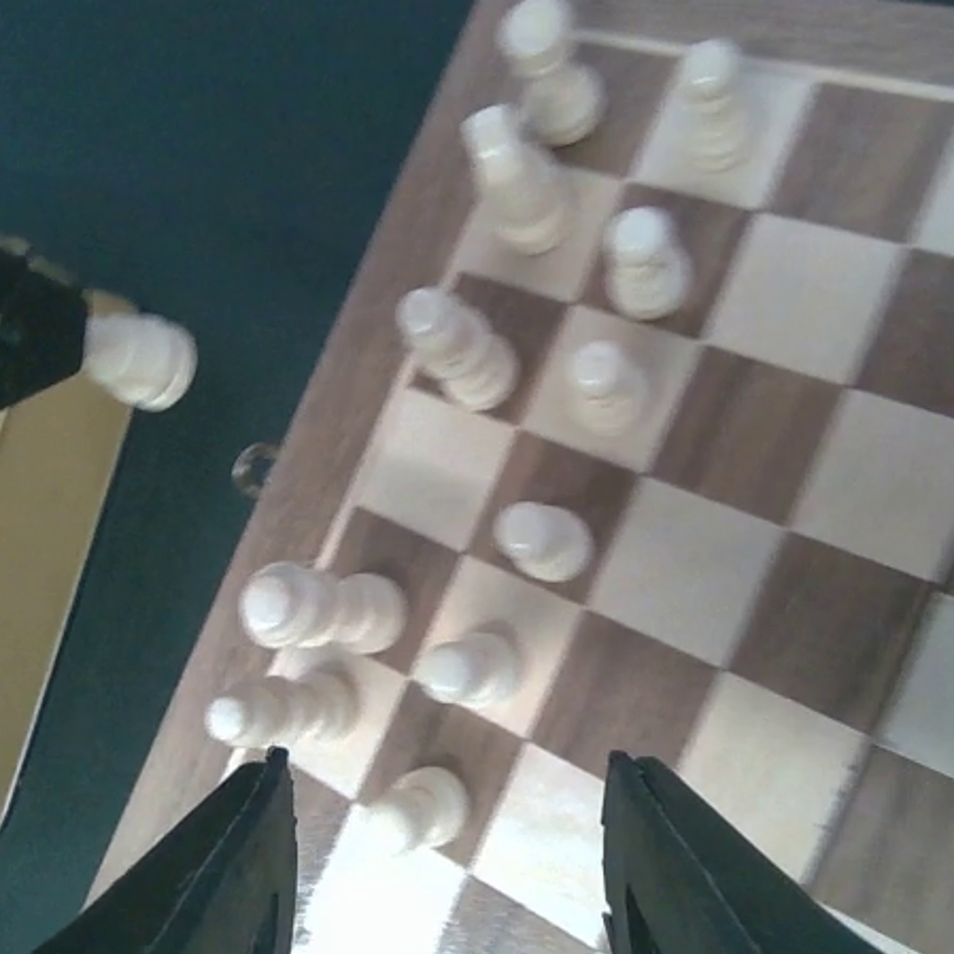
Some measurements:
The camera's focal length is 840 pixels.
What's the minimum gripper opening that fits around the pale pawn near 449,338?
0.016 m
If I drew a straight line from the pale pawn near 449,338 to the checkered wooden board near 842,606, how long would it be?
0.090 m
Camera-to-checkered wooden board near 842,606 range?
0.157 m
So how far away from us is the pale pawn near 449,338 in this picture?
0.156 m
